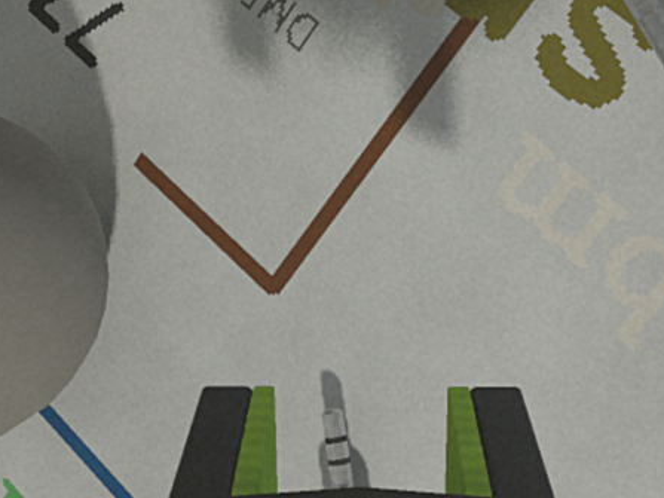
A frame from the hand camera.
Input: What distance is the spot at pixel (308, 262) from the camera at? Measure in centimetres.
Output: About 17.8 centimetres
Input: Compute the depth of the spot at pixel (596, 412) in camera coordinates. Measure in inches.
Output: About 6.3 inches
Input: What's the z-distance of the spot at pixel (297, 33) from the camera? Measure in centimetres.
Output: About 17.7 centimetres
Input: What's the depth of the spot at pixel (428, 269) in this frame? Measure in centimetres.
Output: About 16.9 centimetres
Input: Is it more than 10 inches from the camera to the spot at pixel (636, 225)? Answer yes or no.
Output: No
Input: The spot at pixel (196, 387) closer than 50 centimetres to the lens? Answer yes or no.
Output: Yes
